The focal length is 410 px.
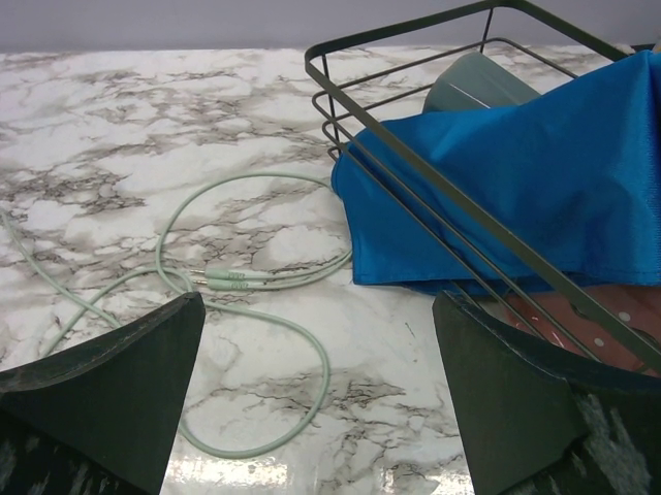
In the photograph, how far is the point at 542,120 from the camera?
0.205 meters

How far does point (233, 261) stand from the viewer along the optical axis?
0.359m

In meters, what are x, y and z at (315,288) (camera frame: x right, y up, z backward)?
(-0.015, -0.032, -0.337)

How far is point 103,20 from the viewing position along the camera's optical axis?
1.974 feet

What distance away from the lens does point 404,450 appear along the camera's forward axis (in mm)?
258

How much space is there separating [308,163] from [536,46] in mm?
387

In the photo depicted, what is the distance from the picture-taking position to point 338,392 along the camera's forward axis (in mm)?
283

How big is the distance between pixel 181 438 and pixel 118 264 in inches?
6.88

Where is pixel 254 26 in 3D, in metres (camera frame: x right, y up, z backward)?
(-0.115, 0.327, -0.588)

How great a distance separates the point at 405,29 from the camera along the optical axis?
1.171 ft

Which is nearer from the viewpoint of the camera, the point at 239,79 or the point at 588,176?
the point at 588,176

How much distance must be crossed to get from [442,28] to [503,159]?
435 millimetres

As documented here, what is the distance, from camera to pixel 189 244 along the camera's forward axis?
1.226 ft

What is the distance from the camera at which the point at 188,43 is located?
0.618 meters

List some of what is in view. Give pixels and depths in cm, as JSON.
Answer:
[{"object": "bright blue cloth", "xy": [516, 175], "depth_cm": 21.6}, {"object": "grey-green cup", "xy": [475, 83], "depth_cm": 32.9}]

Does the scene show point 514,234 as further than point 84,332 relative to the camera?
No

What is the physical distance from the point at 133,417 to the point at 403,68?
0.528 m
